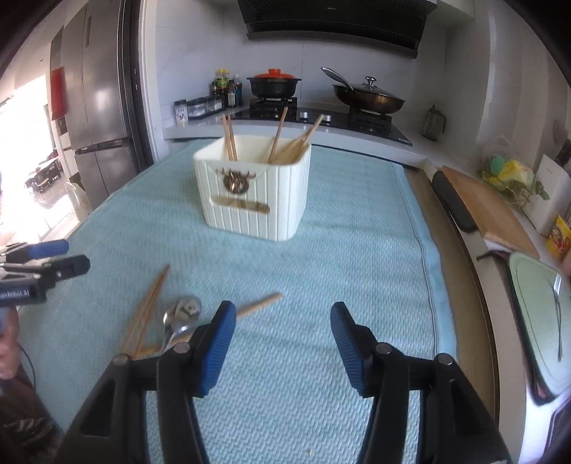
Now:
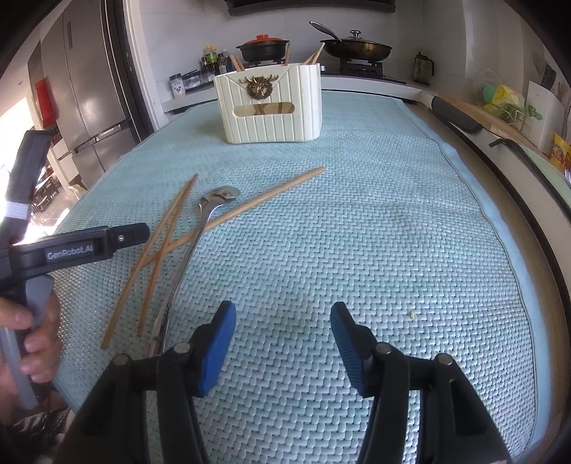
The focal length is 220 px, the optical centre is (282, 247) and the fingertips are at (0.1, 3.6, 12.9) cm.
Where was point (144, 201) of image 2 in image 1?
[123, 280]
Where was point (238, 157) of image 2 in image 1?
[209, 254]
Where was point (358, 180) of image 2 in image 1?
[313, 312]
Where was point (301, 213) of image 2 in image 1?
[248, 347]
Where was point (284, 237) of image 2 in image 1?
[229, 370]
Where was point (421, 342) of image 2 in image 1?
out of view
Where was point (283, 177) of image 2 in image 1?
[242, 299]
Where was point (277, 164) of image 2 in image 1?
[241, 279]
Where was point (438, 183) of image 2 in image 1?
[398, 316]
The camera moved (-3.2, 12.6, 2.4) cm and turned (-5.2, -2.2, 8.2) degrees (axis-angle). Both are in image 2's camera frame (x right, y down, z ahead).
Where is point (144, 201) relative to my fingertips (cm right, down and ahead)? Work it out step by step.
In image 1: (123, 280)
Lens distortion: too large to triangulate
Estimated depth ≈ 26.4 cm
Right of the camera ≈ -19.6 cm
Down from the camera ≈ -6.5 cm
From the fingertips = (right, down, depth) - fingertips = (-19.6, -6.5, 26.4) - (0.1, 3.6, 12.9) = (-19.7, -10.1, 13.5) cm
Between the fingers? no
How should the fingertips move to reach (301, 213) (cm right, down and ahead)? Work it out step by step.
In image 1: (248, 347)
Lens distortion: too large to triangulate
Estimated depth ≈ 20.7 cm
Right of the camera = (x - centre x) * depth / focal length = (301 - 282) * 20.7 / 220 = 1.8 cm
Down from the camera = (y - centre y) * depth / focal length = (213 - 247) * 20.7 / 220 = -3.2 cm
From the fingertips = (right, down, depth) - fingertips = (1.8, -3.2, 20.7) - (0.1, 3.6, 12.9) = (1.7, -6.8, 7.8) cm
Between the fingers? no
